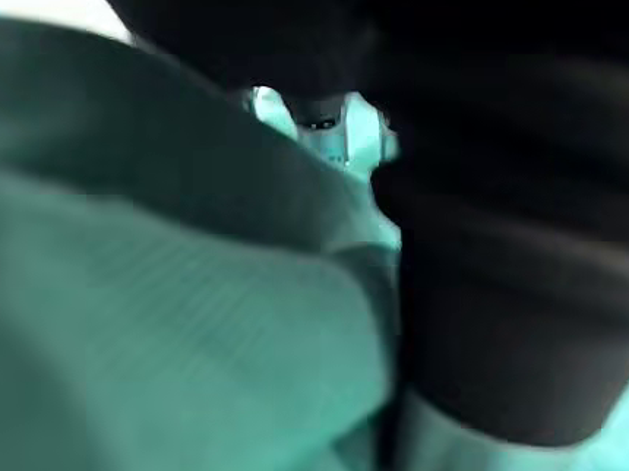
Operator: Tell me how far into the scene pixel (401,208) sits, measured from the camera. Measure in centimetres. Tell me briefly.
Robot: I'd estimate 6.6 cm.
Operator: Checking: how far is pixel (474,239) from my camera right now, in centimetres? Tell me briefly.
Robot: Around 5.8 cm.
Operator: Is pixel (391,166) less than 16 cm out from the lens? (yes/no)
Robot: Yes
